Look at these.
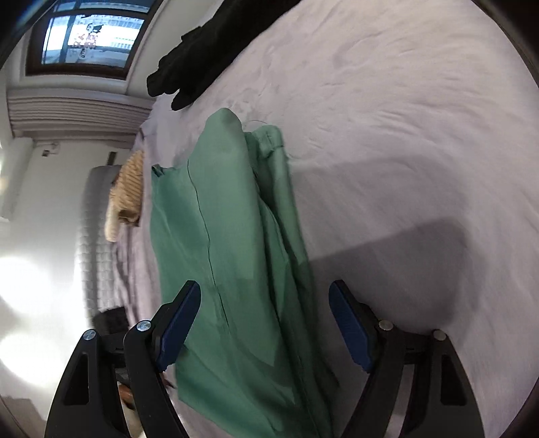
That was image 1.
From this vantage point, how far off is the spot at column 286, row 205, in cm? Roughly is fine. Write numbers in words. thirteen centimetres
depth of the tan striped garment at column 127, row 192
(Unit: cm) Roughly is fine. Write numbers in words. seventy-eight centimetres
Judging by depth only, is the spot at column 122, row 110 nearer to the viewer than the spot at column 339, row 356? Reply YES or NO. NO
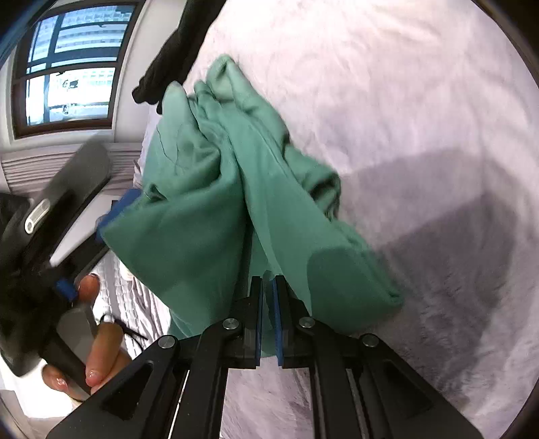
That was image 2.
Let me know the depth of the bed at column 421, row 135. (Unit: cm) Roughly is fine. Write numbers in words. seven centimetres
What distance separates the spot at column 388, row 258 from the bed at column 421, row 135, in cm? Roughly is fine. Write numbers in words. six centimetres
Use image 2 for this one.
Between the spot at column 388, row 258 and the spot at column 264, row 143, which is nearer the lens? the spot at column 388, row 258
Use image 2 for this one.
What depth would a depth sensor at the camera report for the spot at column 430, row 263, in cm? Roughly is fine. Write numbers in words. seven centimetres
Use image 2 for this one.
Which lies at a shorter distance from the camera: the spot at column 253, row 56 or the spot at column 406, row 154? the spot at column 406, row 154
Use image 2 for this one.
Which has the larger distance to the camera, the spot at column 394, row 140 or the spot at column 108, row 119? the spot at column 108, row 119
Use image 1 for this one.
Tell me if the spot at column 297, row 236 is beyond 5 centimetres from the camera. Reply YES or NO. YES
